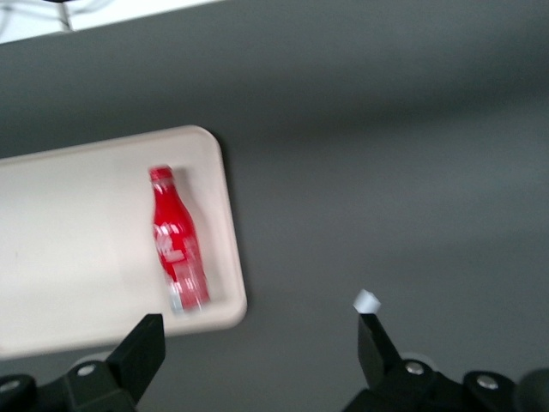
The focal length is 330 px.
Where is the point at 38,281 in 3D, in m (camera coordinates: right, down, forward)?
(-0.335, 0.104, 0.456)

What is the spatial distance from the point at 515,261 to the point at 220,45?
491 mm

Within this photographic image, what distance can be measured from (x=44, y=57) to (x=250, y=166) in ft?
1.035

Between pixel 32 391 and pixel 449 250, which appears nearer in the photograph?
pixel 32 391

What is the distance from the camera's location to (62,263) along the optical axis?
1.491ft

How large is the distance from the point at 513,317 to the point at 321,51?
44.4 cm

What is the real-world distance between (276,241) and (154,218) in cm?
15.9

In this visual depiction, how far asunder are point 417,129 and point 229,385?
435 mm

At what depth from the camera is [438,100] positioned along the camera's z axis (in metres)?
0.434

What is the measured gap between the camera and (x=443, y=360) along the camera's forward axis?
451mm

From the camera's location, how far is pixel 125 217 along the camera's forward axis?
0.450 meters

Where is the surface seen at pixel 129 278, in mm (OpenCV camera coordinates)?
(-206, 100, 454)

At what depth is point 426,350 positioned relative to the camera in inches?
17.76

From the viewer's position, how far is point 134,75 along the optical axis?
440 millimetres

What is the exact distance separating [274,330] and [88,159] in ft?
1.129

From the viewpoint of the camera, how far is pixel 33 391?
93mm

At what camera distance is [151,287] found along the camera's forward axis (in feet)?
1.490

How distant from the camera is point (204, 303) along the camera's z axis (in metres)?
0.437

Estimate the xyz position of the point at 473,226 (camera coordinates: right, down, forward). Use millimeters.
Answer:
(263, 27, 442)

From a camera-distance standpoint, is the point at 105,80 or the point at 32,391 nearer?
the point at 32,391
